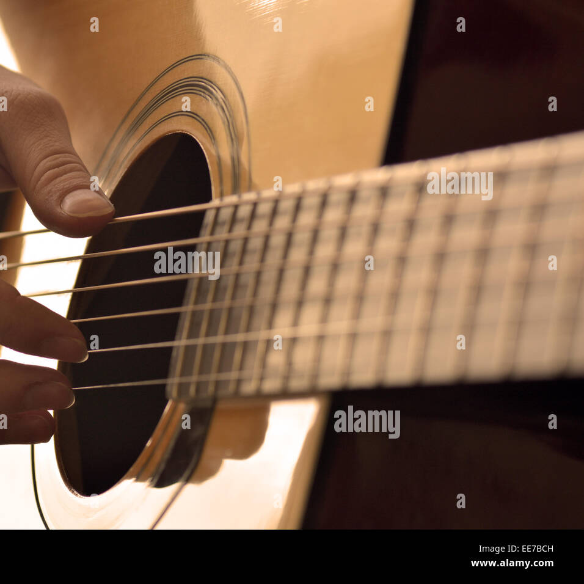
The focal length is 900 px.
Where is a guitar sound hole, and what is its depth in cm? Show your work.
Location: (128, 407)
Endpoints: (87, 493), (173, 134)
Apparent size = sqrt((173 - 87)^2 + (493 - 134)^2) = 369 px
Physical size: about 9.9 cm
Distance = focal length * physical size / apparent size = 900 * 9.9 / 369 = 24.1 cm
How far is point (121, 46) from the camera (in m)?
0.260
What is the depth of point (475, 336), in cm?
16.1
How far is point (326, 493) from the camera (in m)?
0.184
